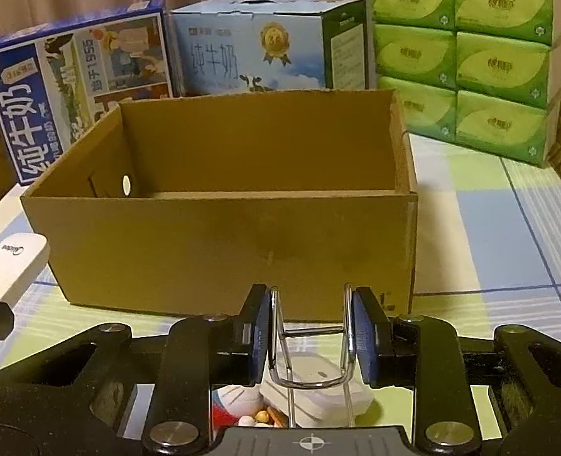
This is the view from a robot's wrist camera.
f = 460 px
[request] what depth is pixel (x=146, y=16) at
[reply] Somewhere near 57.1 centimetres.
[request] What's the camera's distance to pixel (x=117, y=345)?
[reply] It's 8.3 centimetres away.
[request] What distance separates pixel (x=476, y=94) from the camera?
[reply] Its depth is about 57.7 centimetres.
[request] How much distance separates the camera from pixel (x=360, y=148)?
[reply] It's 53.5 centimetres away.
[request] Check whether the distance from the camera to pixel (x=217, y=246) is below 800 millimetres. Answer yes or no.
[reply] yes
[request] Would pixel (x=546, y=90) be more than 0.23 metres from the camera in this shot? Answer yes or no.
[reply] yes
